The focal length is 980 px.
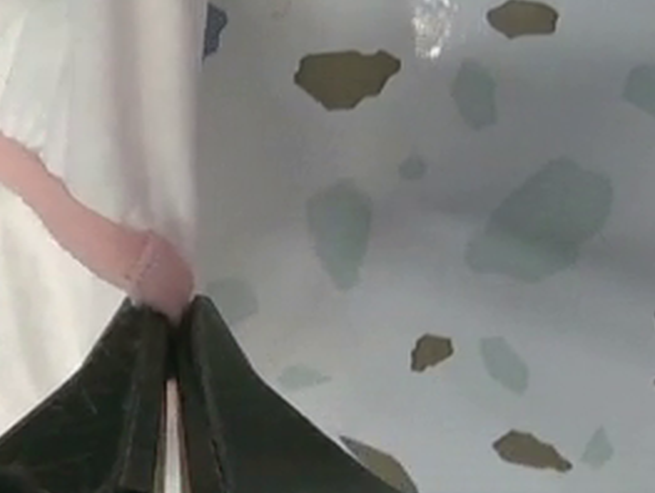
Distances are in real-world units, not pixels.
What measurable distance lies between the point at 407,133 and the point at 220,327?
6.0cm

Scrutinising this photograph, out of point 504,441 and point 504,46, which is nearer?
point 504,46

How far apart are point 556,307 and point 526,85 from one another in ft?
0.128

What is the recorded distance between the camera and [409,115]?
0.168 m

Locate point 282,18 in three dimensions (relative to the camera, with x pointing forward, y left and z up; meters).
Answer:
(0.169, 0.008, 0.040)

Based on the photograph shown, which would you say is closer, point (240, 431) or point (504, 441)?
point (240, 431)

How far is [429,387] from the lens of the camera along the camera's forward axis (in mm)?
191

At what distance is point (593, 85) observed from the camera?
0.504ft

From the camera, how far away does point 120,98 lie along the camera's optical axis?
0.166 metres

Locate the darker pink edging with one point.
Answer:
[88,232]

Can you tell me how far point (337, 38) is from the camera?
167mm

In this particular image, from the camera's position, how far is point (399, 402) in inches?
7.67

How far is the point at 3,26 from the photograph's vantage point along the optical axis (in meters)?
0.191

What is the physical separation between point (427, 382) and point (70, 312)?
3.07 inches

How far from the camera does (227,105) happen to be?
0.594 ft

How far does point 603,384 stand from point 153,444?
10.8 centimetres

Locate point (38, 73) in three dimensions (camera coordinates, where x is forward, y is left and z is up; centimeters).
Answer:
(19.0, 5.8, 3.5)

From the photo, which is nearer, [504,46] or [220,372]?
[220,372]
